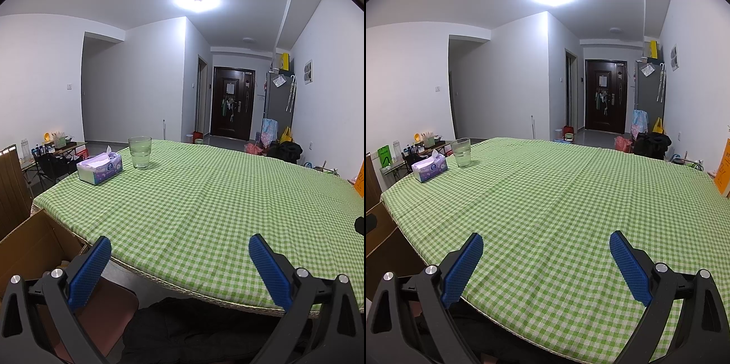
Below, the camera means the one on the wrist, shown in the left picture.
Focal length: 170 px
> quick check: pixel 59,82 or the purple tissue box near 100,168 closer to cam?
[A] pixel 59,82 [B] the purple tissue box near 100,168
B
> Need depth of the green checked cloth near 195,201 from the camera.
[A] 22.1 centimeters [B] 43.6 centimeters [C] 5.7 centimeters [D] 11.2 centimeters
B
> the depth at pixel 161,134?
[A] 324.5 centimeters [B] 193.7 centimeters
A
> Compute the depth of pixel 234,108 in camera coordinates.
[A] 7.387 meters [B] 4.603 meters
B
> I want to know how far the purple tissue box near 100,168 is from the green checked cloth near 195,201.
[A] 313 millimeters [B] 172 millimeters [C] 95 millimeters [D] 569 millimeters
A
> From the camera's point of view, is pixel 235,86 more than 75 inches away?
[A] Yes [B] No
A
